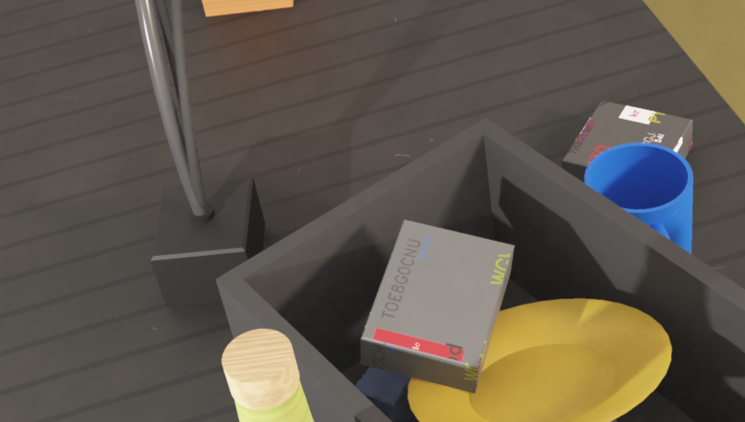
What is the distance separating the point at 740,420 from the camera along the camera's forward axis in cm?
75.4

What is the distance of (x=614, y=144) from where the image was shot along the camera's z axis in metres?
0.953

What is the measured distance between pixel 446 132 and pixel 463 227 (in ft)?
0.590

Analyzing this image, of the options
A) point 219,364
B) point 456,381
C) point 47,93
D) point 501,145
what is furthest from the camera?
point 47,93

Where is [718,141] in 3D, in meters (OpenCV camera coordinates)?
(0.249, -0.050, 0.980)

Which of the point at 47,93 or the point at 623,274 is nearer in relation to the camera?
the point at 623,274

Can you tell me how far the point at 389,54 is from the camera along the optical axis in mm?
1115

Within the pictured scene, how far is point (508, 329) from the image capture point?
0.780m

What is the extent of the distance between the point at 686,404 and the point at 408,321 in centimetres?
18.1

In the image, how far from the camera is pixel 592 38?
1093 mm

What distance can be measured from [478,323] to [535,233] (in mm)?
121

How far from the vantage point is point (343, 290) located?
82.4 centimetres

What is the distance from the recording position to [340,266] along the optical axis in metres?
0.811

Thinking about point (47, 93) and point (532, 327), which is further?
point (47, 93)

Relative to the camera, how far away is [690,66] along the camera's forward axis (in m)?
1.049

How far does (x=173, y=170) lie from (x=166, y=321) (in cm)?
16.0

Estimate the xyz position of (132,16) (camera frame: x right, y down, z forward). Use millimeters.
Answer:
(-214, -173, 1213)
